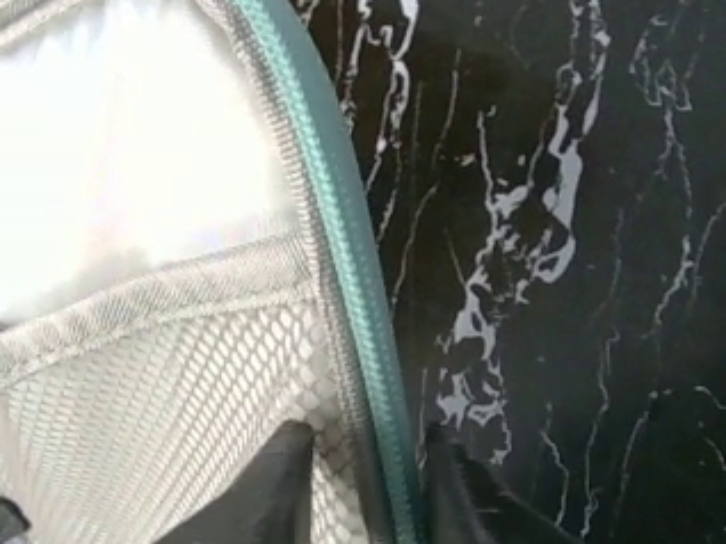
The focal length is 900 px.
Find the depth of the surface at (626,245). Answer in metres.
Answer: roughly 0.295 m
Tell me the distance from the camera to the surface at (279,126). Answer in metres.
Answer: roughly 0.149 m
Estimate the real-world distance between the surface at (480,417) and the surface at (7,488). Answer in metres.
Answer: roughly 0.172 m
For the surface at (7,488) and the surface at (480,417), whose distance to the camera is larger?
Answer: the surface at (480,417)
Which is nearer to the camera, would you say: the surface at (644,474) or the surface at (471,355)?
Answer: the surface at (644,474)
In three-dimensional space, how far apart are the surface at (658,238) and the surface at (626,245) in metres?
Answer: roughly 0.013 m
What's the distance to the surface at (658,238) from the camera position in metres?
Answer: roughly 0.284 m
